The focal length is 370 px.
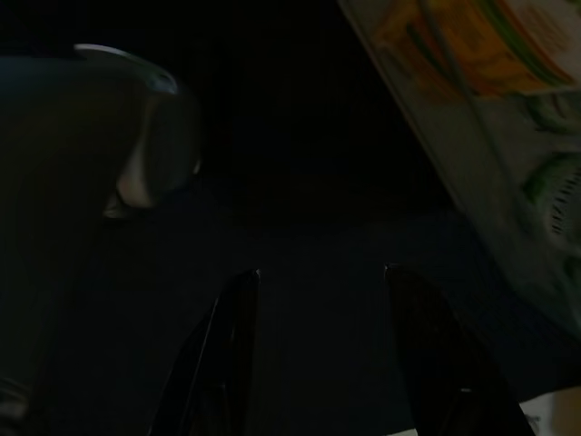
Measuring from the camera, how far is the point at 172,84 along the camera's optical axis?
25.6 cm

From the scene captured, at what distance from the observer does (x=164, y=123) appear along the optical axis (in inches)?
9.37

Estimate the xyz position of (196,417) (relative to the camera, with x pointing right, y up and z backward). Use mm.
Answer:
(-16, -35, -61)

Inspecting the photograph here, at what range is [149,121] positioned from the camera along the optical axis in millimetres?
221

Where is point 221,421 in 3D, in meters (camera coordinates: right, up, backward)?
(-0.013, -0.038, -0.067)

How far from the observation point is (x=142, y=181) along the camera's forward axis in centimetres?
22.2

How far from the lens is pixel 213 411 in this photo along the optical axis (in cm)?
6.5

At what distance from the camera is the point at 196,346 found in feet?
0.241

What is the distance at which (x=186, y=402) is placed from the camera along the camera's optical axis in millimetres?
63

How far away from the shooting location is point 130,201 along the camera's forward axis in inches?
9.11

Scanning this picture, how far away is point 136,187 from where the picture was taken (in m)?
0.221
